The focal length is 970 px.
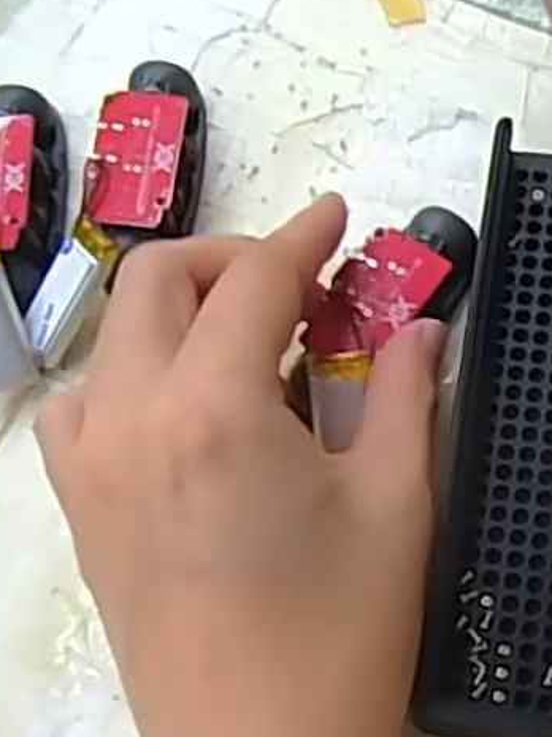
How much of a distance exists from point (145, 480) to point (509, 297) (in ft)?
0.325

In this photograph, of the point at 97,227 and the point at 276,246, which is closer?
the point at 276,246

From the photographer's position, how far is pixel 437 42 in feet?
0.894

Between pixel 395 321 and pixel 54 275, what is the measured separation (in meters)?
0.082

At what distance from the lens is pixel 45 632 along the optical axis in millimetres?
221

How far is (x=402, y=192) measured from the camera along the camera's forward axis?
25.5 cm

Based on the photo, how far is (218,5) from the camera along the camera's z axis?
28.6cm

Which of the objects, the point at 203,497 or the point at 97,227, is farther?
the point at 97,227

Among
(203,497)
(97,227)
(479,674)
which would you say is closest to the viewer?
(203,497)

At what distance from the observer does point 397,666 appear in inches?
6.46

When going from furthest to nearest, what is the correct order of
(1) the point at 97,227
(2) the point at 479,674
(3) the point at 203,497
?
1. (1) the point at 97,227
2. (2) the point at 479,674
3. (3) the point at 203,497

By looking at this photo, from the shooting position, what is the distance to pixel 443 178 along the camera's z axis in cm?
25.5

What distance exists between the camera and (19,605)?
0.224 m

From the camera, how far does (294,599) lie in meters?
0.160

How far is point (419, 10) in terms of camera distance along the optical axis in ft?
0.910

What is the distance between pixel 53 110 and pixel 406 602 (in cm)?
16.8

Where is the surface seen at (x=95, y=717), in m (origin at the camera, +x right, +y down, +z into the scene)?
(-0.039, 0.076, 0.213)

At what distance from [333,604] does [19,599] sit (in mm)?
92

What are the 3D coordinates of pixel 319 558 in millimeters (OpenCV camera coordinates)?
(7, 32, 164)

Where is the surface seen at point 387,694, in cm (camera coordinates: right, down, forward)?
(1.9, 5.6, 16.1)

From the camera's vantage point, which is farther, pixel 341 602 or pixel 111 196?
pixel 111 196

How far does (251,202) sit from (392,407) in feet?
0.283

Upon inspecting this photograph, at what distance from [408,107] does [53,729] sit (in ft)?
0.583
